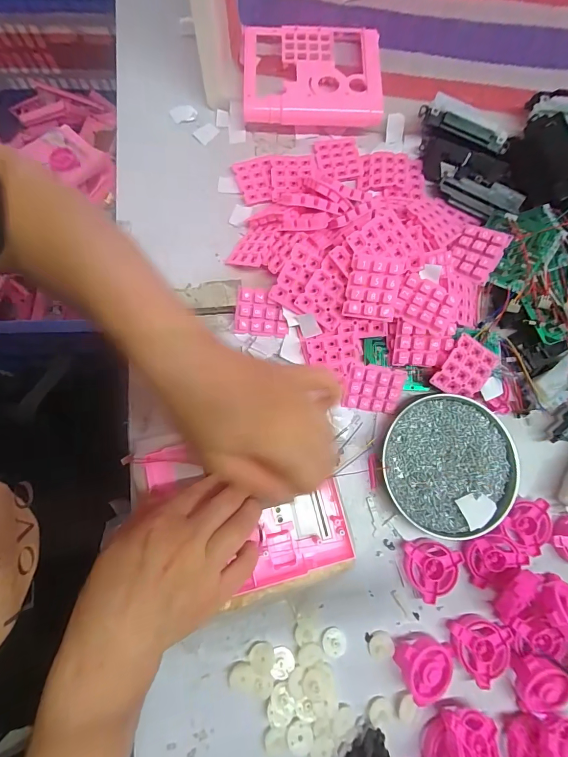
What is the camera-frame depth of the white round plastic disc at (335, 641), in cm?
32.6
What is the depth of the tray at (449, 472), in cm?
35.4
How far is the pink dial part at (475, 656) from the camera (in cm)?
32.4
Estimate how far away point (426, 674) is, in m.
0.304
